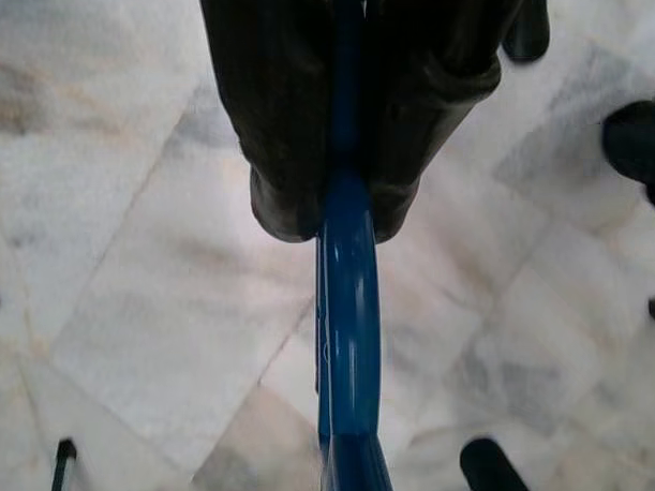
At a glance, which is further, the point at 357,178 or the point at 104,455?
the point at 104,455

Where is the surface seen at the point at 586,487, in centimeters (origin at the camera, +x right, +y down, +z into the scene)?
(55.0, 51.3, 88.7)

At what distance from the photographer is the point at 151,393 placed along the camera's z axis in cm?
75.5

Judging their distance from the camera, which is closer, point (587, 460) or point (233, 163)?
point (233, 163)

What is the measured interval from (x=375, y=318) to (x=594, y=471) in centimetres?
108.3

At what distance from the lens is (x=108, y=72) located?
631mm

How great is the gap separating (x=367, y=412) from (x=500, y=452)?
0.711m

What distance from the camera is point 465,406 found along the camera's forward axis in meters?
0.801

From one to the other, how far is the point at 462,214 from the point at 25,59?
71.2 cm

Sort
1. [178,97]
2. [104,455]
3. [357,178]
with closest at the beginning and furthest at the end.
[357,178] < [178,97] < [104,455]

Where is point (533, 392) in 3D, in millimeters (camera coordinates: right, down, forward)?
(396, 283, 809)

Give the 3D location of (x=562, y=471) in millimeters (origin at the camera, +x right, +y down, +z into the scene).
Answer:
(489, 470, 870)

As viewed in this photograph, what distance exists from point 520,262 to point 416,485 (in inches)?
19.29

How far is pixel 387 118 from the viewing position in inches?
2.58

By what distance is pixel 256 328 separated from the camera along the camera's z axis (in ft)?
2.428

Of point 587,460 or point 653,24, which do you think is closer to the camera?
point 653,24

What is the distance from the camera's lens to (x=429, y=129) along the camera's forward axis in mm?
66

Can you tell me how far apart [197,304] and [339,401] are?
69.6 centimetres

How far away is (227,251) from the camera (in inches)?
27.78

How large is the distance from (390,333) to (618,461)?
592 mm

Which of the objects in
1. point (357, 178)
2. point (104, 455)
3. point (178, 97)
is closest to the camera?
point (357, 178)

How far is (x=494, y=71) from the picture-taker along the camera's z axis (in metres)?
0.063

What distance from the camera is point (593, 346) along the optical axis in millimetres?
797
